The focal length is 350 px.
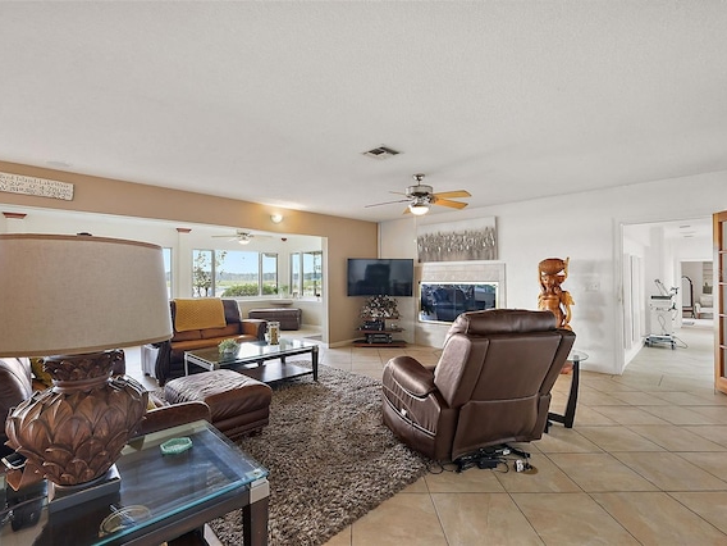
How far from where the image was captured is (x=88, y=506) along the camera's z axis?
108cm

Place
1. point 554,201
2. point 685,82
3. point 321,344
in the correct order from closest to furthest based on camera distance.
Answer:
point 685,82 → point 554,201 → point 321,344

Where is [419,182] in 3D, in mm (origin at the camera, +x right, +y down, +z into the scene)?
(632, -1033, 4036)

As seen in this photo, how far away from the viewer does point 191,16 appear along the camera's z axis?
1554mm

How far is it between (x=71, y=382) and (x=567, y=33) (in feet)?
8.20

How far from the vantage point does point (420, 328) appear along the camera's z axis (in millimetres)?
6716

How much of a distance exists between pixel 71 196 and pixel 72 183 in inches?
5.6

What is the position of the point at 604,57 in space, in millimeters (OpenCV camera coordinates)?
(1281, -1148, 1909)

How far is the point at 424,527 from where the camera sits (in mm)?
1814

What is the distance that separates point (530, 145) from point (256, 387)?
3.12 m

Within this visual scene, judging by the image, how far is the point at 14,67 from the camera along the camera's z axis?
1879mm

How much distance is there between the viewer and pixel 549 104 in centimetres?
241

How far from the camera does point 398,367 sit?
2.71m

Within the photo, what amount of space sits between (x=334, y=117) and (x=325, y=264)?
13.4ft

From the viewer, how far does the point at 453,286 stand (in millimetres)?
6269

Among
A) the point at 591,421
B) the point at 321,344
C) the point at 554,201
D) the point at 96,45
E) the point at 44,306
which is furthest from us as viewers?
the point at 321,344

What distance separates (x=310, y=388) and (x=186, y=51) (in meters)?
3.25

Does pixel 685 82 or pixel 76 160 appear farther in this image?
pixel 76 160

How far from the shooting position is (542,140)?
3034mm

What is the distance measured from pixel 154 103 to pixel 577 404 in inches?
178

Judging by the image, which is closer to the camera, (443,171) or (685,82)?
(685,82)

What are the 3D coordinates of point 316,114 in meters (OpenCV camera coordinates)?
(-0.34, -1.13, 2.50)

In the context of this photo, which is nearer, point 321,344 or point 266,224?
point 266,224
